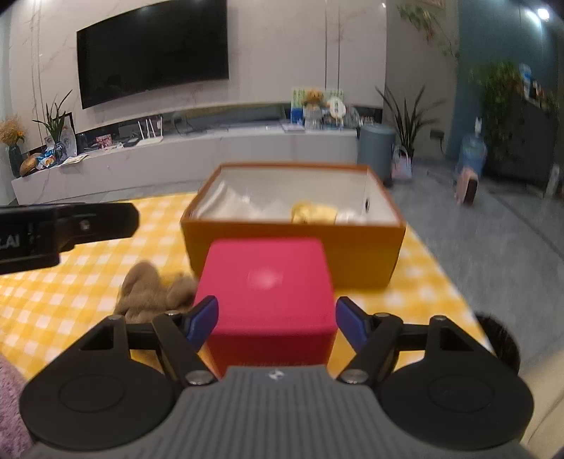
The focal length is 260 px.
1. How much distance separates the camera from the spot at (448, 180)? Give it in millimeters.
1833 mm
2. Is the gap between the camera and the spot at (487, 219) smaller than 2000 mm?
yes
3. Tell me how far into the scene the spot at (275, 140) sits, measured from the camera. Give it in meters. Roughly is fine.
1.70 m
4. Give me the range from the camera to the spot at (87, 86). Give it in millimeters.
1377 mm
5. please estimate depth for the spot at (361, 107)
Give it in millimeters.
1818 mm
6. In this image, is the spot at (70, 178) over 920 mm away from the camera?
yes
